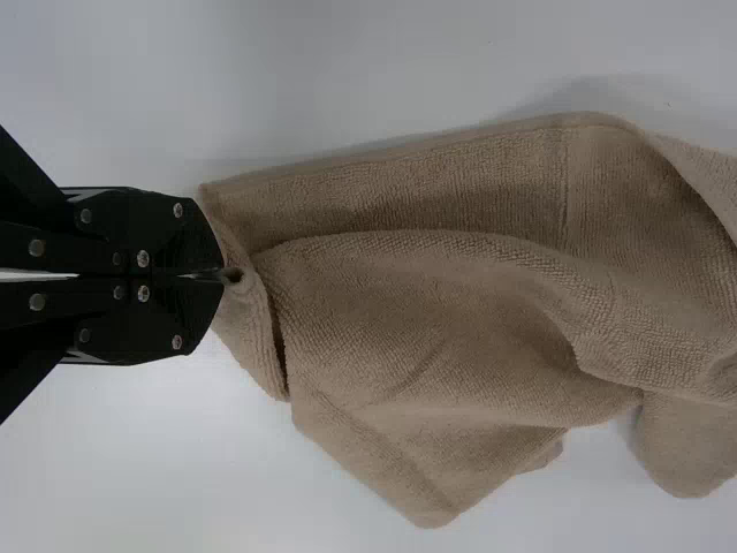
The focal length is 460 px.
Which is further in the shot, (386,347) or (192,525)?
(192,525)

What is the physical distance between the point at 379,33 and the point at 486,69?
5.4 cm

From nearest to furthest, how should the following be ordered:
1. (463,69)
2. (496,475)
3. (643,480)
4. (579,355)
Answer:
(463,69), (579,355), (496,475), (643,480)

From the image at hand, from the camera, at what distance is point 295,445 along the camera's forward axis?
0.332 m

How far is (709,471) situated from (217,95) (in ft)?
1.341

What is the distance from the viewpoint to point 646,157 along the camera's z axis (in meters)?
0.238

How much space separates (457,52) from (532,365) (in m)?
0.177

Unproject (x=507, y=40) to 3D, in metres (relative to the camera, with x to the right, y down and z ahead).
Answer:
(0.062, -0.109, 0.211)

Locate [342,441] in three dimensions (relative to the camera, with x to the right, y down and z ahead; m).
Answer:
(-0.019, 0.101, 0.273)

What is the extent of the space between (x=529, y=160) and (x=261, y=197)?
5.55 inches

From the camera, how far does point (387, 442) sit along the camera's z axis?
28.4 centimetres

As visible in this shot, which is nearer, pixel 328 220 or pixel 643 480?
pixel 328 220

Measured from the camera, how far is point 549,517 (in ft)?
1.262

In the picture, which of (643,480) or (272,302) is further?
(643,480)

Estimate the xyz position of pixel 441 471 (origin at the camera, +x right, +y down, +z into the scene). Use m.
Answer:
(0.046, 0.133, 0.303)

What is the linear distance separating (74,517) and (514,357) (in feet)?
1.215

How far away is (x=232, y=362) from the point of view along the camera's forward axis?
0.964 ft

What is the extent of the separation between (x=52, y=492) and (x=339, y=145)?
35.0 centimetres

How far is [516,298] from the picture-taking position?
257 millimetres

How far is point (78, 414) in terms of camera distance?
0.311 m

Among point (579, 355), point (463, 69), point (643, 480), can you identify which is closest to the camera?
point (463, 69)

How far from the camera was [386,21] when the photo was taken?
0.675 feet

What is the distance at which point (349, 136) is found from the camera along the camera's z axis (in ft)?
0.756
